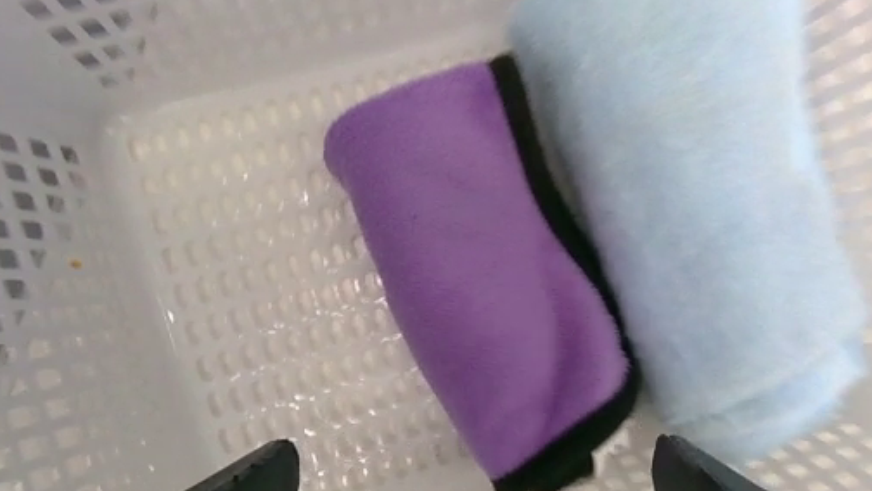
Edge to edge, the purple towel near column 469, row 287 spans 3.1 inches.
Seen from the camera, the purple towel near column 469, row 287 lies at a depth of 9.5 inches.
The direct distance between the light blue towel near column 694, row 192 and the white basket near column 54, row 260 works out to 8.9 inches.
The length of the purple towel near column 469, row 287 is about 6.2 inches.
